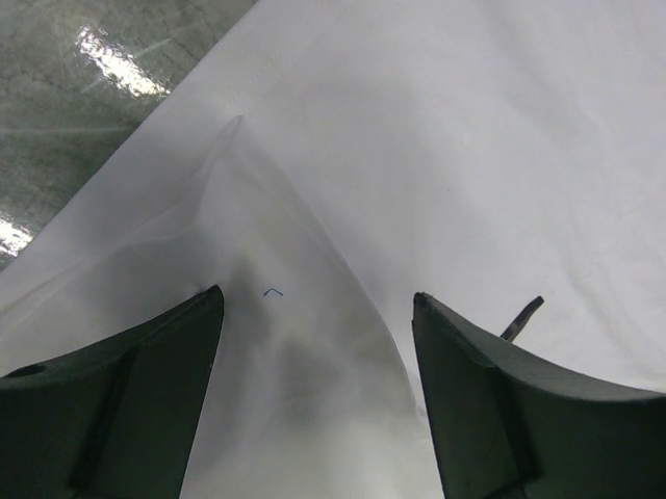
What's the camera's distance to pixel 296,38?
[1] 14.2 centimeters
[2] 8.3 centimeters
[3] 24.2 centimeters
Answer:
1
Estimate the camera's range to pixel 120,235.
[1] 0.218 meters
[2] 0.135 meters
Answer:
2
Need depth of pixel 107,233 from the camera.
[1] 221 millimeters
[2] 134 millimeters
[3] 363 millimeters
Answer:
2
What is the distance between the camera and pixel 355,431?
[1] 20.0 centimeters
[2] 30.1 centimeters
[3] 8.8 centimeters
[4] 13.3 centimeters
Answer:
1
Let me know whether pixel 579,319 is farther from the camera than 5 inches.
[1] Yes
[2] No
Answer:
1
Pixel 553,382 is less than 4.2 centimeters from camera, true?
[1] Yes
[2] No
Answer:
2
